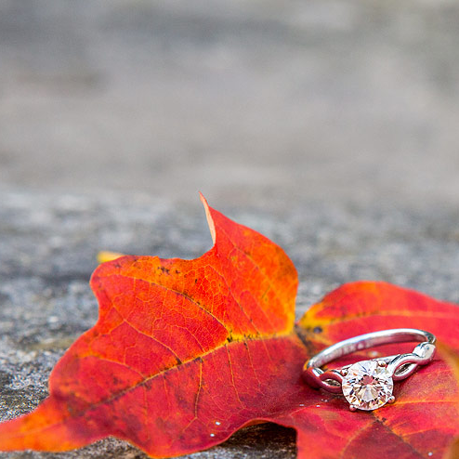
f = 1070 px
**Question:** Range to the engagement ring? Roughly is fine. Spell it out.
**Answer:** fifteen centimetres

